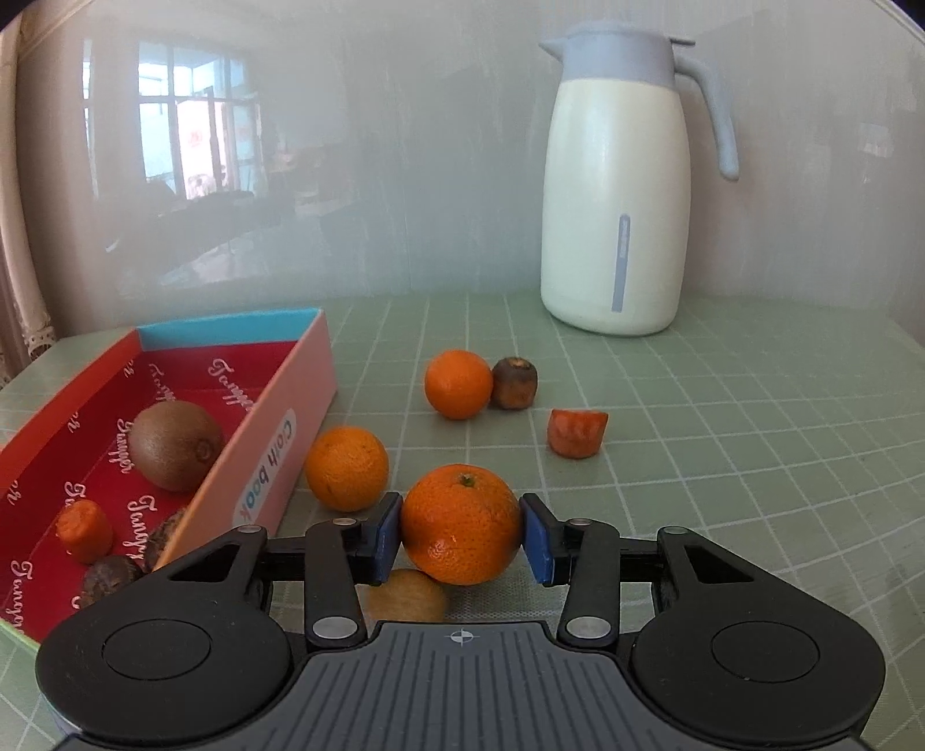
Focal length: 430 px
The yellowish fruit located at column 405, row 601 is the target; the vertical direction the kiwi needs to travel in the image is down.
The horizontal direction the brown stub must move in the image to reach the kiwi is left.
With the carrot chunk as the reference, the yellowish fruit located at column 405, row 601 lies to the left in the picture.
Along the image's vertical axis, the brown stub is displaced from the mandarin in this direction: up.
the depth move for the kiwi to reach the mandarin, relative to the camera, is closer
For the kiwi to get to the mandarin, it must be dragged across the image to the right.
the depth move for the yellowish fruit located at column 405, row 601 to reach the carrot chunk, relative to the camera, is farther
